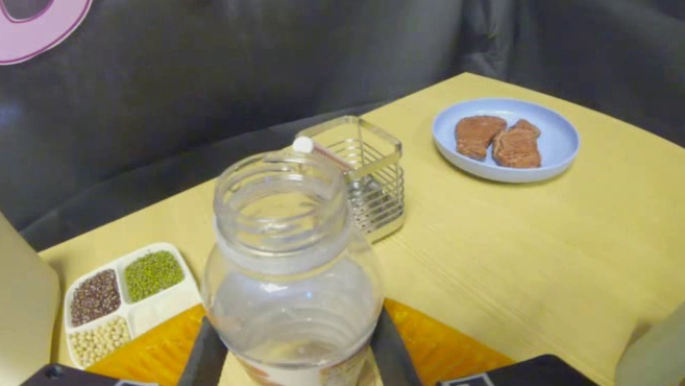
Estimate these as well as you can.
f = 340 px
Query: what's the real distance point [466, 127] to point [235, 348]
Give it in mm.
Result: 431 millimetres
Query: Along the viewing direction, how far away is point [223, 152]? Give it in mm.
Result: 552 millimetres
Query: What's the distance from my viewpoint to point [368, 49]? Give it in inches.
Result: 23.4 inches
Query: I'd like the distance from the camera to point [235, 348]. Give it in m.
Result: 0.103 metres
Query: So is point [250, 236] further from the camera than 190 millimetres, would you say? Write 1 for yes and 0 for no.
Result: 0
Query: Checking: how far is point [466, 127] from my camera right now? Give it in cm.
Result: 44.4 centimetres
